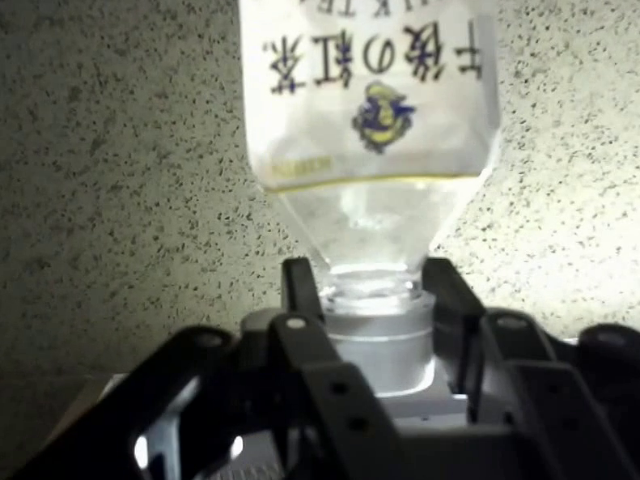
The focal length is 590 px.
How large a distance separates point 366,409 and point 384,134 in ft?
0.255

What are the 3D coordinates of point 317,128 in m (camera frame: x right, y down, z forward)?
(-0.001, -0.028, 0.151)

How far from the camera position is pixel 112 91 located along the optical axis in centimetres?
39.0

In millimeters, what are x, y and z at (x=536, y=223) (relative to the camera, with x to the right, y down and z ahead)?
(158, -12, 453)

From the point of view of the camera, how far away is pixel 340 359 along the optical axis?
114mm

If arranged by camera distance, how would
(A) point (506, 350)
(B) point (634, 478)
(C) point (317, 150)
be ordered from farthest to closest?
(C) point (317, 150)
(A) point (506, 350)
(B) point (634, 478)

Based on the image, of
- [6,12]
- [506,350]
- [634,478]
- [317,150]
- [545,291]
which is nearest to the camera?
[634,478]

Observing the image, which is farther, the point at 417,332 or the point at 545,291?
the point at 545,291

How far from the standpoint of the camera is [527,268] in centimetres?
45.4

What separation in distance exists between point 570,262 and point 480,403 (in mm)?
361

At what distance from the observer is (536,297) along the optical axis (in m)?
0.457

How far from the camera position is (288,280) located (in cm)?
15.5

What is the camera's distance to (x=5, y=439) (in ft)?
1.306

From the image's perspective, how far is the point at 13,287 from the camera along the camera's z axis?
0.388 meters

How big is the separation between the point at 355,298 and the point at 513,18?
13.99 inches

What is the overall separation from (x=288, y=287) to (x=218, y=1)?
0.308 m

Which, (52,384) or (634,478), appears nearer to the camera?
(634,478)

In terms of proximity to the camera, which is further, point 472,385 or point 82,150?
point 82,150

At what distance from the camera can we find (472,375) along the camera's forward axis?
0.136m

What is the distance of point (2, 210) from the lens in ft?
1.256

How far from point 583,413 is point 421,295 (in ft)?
0.230

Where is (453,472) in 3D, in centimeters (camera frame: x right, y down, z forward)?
(1.9, 3.4, 8.9)

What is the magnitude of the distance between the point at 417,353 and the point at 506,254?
0.312m
